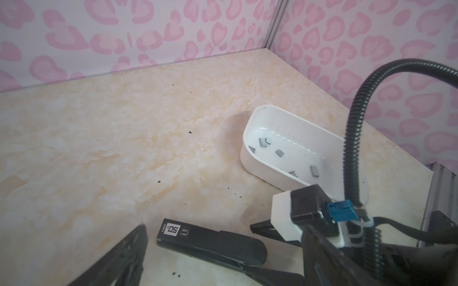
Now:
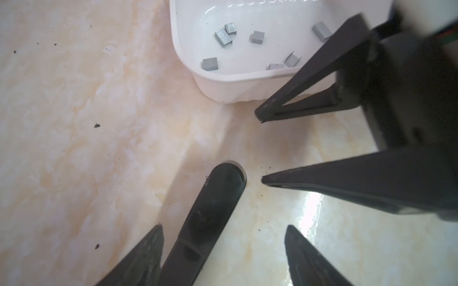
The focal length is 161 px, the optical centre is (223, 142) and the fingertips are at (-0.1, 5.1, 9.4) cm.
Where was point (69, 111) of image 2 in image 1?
[181, 119]
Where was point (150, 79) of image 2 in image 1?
[224, 130]
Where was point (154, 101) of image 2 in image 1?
[220, 139]
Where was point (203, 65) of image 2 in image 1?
[249, 146]
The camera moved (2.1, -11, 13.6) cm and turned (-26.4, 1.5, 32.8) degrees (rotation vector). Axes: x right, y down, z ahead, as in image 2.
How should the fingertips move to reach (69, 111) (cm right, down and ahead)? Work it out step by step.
In image 1: (181, 119)
Lens distortion: small
Corrected for the turn = (181, 119) rotated by (26.4, -1.5, -32.8) degrees = (140, 71)
Shift in x = 140 - 69 = 71 px
Pixels from centre = 140 - 223 = -83 px
Depth = (focal length · move right - pixels from centre · move ahead) / shift = (161 · 2.1 - (-83) · 13.6) / 71 = (338.1 - (-1128.8)) / 71 = 1466.9 / 71 = 20.7 cm
Right of the camera ≈ -19.9 cm
Down from the camera ≈ -3.8 cm
Offset = (right, down, depth) - fingertips = (-19.9, -3.8, 20.7) - (-0.1, 5.1, 9.4) = (-19.8, -8.9, 11.3) cm
Between the fingers? no
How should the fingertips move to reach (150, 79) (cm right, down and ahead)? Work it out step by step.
In image 1: (224, 130)
Lens distortion: small
Corrected for the turn = (224, 130) rotated by (26.4, -1.5, -32.8) degrees = (189, 54)
Shift in x = 189 - 150 = 39 px
Pixels from centre = 189 - 223 = -34 px
Depth = (focal length · move right - pixels from centre · move ahead) / shift = (161 · 2.1 - (-34) · 13.6) / 39 = (338.1 - (-462.4)) / 39 = 800.5 / 39 = 20.5 cm
Right of the camera ≈ -9.3 cm
Down from the camera ≈ -7.5 cm
Offset = (right, down, depth) - fingertips = (-9.3, -7.5, 20.5) - (-0.1, 5.1, 9.4) = (-9.2, -12.6, 11.1) cm
Between the fingers? no
